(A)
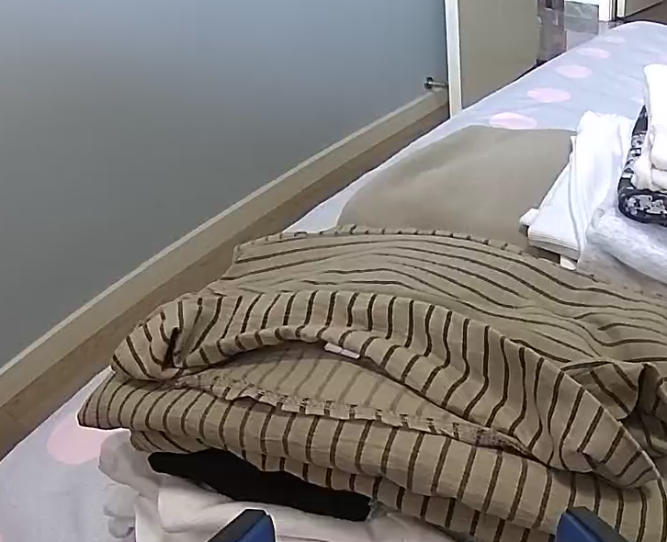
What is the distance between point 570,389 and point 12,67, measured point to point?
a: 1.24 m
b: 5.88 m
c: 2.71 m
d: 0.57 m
a
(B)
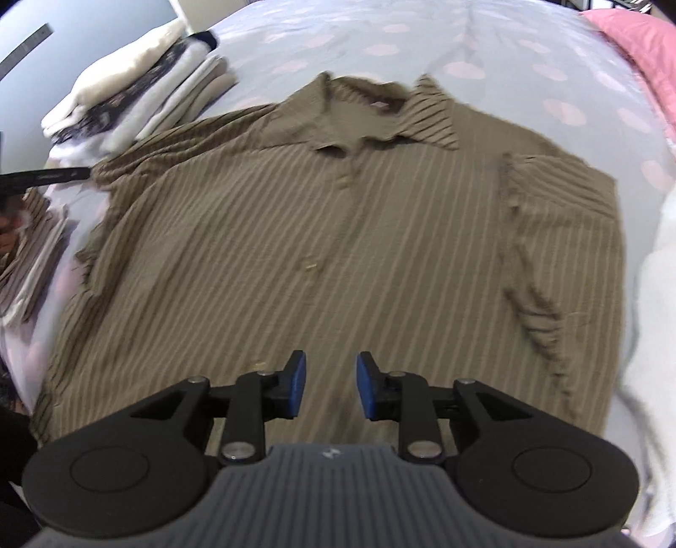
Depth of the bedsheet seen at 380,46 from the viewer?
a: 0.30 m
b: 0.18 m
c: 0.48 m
c
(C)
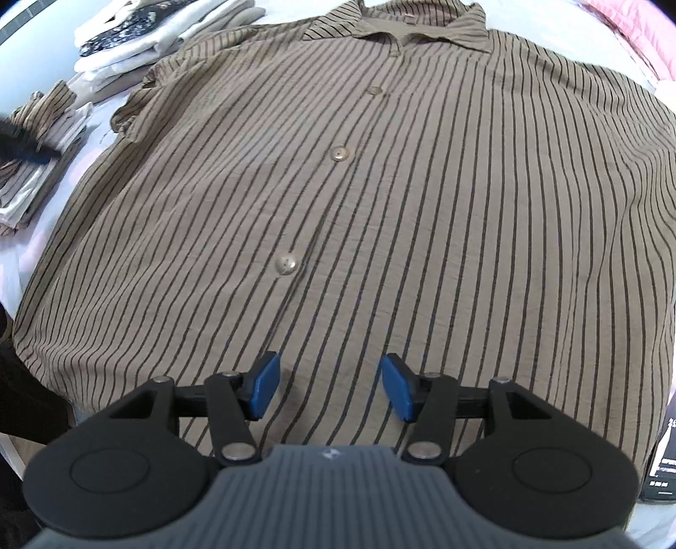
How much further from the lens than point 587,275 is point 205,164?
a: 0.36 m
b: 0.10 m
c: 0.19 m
b
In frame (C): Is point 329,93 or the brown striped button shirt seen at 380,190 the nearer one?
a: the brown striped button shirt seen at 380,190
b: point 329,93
a
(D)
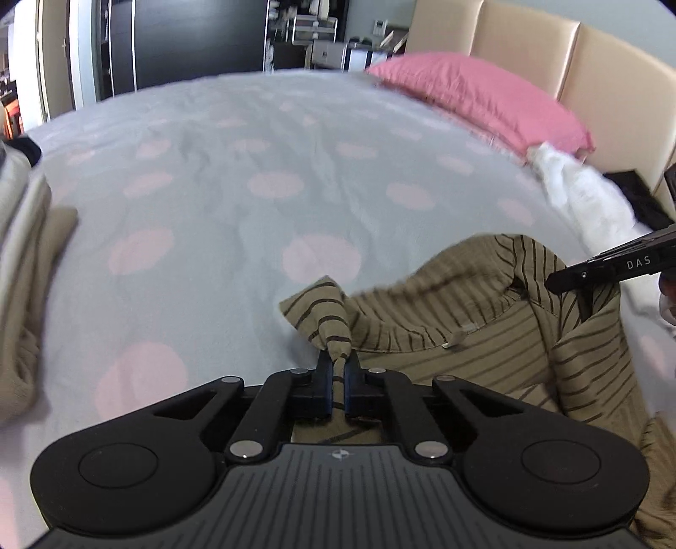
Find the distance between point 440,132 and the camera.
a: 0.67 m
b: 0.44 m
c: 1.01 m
a
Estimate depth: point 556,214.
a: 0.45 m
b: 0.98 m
a
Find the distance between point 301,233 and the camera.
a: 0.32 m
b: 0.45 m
a
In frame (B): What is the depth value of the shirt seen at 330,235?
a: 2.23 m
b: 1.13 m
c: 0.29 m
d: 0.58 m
c
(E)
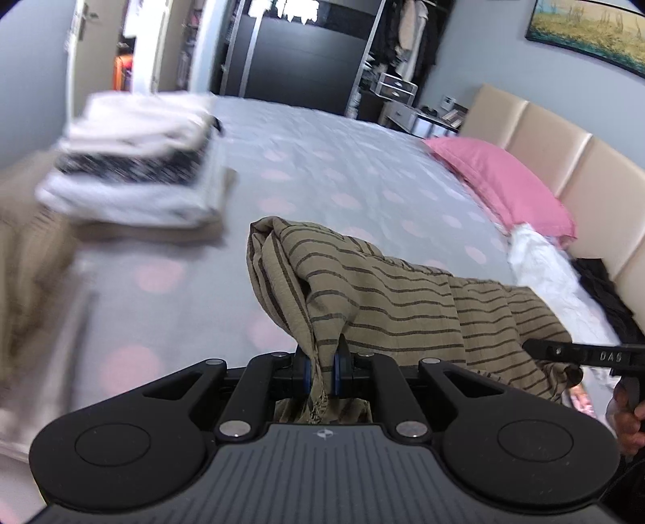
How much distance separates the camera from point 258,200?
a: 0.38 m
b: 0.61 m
b
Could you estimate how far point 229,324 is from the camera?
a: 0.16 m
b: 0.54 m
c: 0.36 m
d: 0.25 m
c
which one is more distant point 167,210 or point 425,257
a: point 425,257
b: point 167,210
a
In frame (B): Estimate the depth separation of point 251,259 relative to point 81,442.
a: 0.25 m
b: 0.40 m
a
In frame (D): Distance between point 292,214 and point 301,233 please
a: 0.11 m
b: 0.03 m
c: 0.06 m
b
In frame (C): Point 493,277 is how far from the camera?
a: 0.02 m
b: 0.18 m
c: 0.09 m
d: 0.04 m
b
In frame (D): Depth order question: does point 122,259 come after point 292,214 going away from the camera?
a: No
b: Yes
a
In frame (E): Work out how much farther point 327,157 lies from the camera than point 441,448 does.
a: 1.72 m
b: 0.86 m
b
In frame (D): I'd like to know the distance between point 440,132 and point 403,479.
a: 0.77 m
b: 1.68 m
a
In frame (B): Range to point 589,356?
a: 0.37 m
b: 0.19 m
b
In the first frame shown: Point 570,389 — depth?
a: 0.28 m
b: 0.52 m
a
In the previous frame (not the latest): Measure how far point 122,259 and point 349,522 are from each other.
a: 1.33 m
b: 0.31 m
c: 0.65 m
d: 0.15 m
b
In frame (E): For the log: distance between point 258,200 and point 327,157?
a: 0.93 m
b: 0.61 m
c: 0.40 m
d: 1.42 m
c
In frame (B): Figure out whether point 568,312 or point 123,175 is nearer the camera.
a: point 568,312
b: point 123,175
a
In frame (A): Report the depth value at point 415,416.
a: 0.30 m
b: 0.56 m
a
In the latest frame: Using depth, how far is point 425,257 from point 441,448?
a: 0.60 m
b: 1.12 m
a
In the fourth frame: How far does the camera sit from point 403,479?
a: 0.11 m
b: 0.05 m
b
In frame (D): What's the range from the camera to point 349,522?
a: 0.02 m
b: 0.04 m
b
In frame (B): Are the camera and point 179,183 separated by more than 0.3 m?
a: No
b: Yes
b
